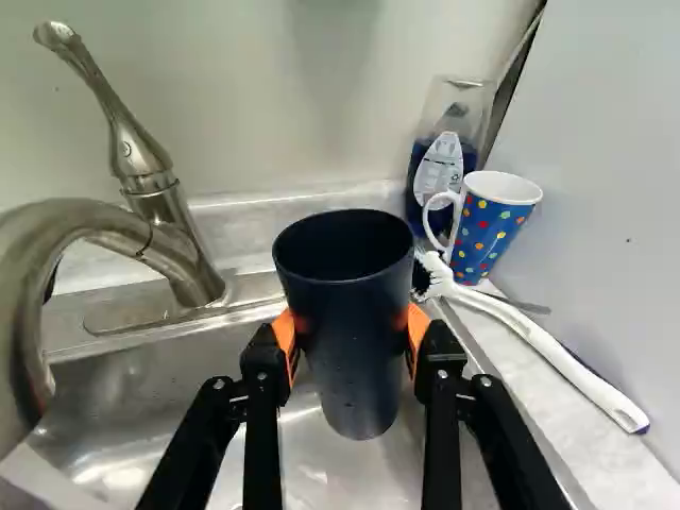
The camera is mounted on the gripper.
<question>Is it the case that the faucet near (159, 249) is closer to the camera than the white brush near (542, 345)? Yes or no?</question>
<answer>yes</answer>
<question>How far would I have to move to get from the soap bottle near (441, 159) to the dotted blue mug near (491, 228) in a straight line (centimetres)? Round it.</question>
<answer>11 cm or so.</answer>
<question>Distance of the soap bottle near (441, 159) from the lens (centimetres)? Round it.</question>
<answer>Somewhere near 33 cm.</answer>
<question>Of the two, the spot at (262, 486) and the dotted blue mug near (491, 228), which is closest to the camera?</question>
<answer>The spot at (262, 486), it seems.</answer>
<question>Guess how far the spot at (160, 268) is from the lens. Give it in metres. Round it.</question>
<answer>Its depth is about 0.24 m.</answer>
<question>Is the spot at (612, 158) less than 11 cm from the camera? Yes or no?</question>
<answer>no</answer>
